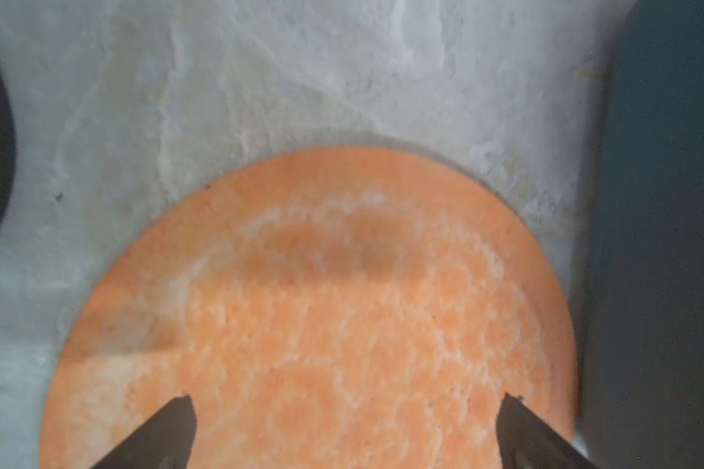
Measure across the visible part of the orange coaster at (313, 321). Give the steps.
Physical span ≈ 18.9 cm
Opposite edges: (75, 323), (571, 323)
Span in pixels = 571 - 75 = 496 px
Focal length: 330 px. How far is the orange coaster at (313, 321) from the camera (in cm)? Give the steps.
Depth = focal length × physical span / span in pixels = 330 × 18.9 / 496 = 12.6 cm
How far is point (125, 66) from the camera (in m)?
0.105
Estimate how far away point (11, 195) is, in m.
0.100
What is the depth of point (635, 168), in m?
0.124
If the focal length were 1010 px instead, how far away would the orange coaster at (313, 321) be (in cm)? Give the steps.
Depth = focal length × physical span / span in pixels = 1010 × 18.9 / 496 = 38.5 cm
